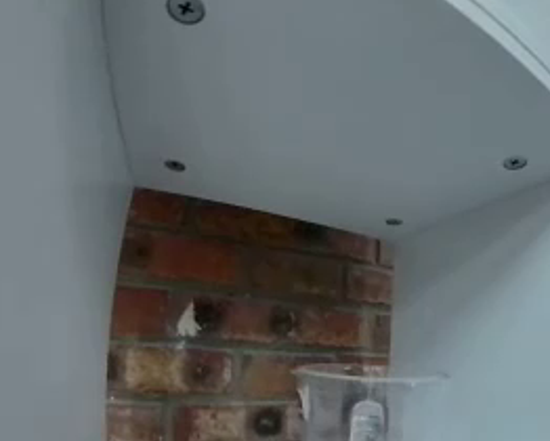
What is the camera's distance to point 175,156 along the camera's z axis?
232 millimetres

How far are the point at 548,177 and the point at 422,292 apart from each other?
5.89 inches

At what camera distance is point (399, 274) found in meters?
0.306

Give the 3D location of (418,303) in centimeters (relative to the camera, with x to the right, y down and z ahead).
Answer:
(13.1, 7.4, 26.5)

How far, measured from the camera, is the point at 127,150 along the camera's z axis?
0.227m

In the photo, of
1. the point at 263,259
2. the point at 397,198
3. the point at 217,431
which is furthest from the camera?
the point at 263,259

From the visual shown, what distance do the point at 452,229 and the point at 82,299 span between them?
274mm

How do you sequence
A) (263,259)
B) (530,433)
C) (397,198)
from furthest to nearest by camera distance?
(263,259)
(397,198)
(530,433)

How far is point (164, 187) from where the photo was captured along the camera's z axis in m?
0.280

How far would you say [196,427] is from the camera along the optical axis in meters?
0.297

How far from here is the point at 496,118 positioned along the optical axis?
0.141 metres

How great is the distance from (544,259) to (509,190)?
5.9 cm

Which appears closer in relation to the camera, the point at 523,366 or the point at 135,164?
the point at 523,366

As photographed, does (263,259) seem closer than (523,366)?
No

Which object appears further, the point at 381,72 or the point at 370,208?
the point at 370,208

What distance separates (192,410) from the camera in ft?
0.992

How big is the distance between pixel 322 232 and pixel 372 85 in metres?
0.271

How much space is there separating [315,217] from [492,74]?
20.3 centimetres

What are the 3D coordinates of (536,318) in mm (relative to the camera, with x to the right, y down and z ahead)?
(162, 54, 148)

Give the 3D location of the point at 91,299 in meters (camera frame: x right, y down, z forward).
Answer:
(-0.116, 0.042, 0.194)

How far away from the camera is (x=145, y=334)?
0.319 m

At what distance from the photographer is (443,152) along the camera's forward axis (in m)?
0.177

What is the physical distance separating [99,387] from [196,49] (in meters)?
0.219
